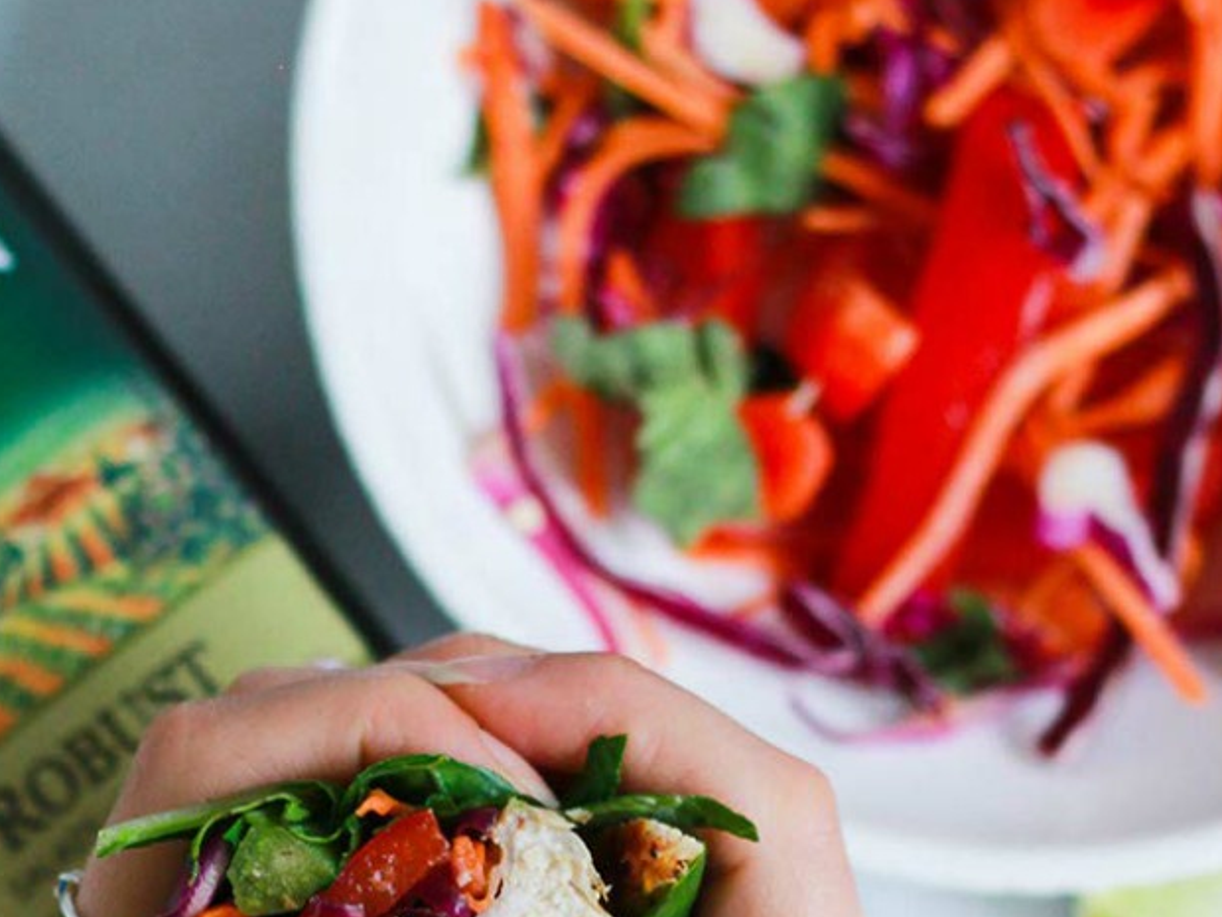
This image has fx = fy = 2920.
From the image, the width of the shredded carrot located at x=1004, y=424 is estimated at 0.7 cm.
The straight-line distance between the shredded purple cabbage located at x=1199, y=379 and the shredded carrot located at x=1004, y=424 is 4.1 cm.
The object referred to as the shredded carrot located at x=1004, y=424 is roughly 8.7 cm long.
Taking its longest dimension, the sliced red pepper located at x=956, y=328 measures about 9.9 cm.
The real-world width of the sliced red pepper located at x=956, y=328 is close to 2.1 cm.
